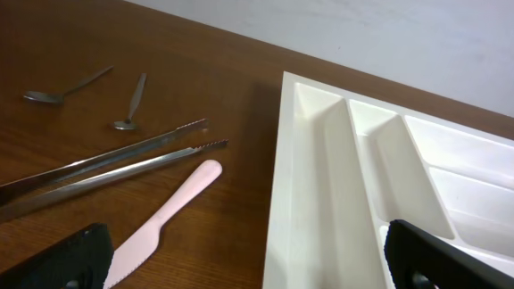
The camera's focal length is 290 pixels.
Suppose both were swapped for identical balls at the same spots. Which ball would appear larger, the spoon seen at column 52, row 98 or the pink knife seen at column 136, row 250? the pink knife
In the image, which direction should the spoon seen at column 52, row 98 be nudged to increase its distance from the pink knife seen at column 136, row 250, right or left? left
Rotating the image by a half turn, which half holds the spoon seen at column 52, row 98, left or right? right
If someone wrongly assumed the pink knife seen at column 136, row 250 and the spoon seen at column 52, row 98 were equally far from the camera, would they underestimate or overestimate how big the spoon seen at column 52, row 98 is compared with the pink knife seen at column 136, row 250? underestimate
